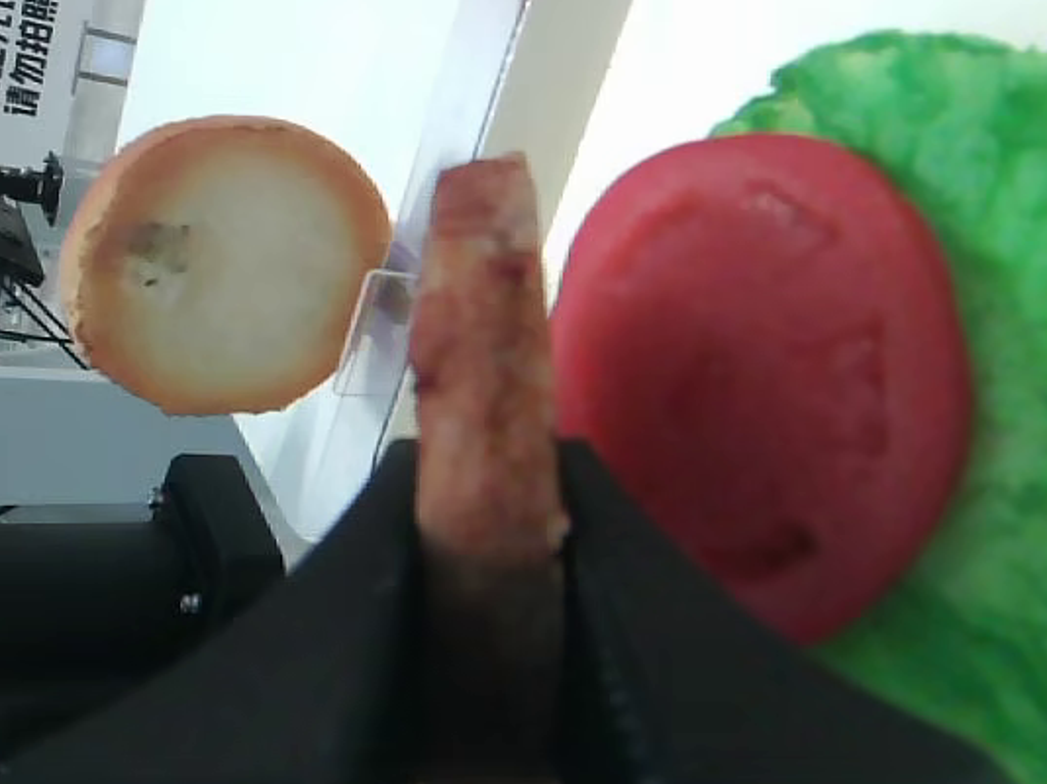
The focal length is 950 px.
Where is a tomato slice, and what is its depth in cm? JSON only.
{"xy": [761, 355], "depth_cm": 15.0}
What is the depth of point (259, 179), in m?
0.280
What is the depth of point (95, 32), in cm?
317.8
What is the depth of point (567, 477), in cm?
10.5
